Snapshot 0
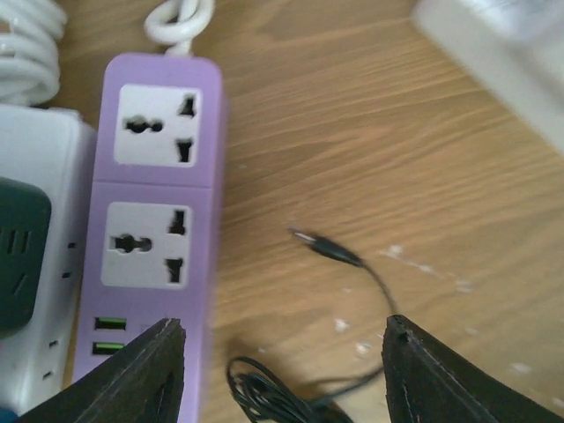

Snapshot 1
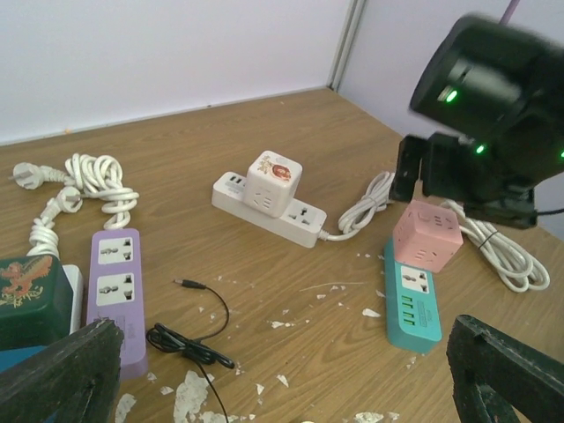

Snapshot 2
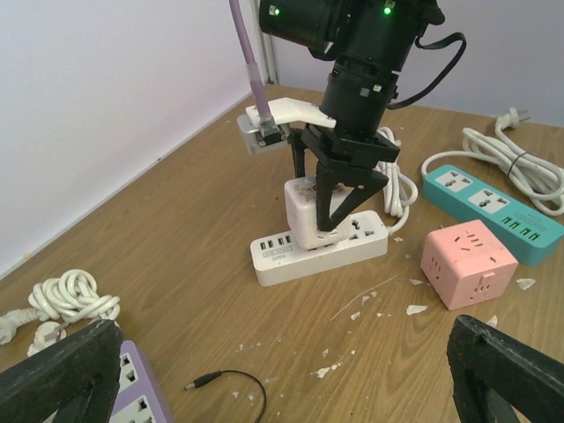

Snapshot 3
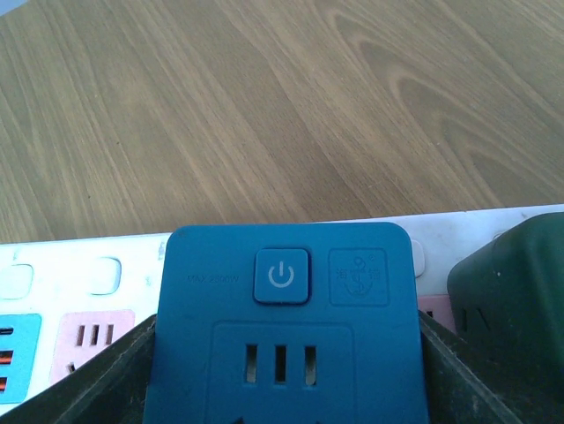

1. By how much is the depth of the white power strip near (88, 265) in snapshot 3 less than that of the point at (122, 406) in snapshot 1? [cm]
16
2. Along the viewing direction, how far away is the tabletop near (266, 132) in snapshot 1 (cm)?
66
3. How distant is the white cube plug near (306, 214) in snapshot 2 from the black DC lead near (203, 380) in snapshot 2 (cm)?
19
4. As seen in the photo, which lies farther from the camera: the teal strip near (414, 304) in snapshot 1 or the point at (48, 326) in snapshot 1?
teal strip near (414, 304) in snapshot 1
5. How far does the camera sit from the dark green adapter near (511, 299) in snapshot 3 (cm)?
8
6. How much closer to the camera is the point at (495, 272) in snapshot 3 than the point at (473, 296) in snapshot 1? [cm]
38
